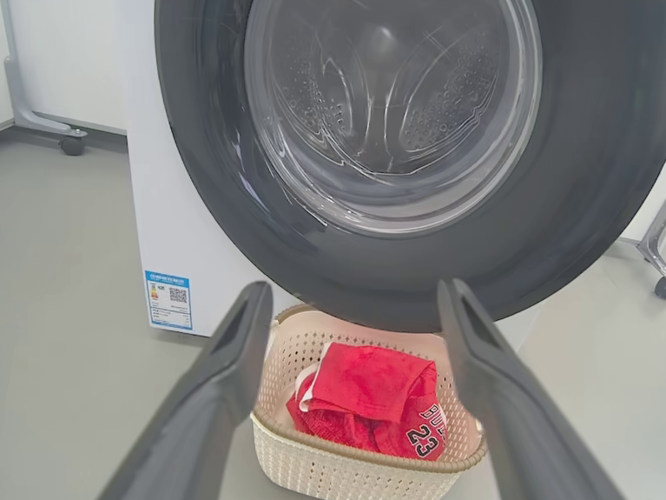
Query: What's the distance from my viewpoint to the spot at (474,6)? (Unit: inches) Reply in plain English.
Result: Looks like 16.0 in.
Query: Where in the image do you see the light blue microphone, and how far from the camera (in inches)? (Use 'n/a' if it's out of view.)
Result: n/a
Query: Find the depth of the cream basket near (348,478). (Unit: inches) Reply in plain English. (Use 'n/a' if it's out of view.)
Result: 17.3 in from the camera.
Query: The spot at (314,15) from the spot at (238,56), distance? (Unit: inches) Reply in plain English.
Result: About 3.6 in.
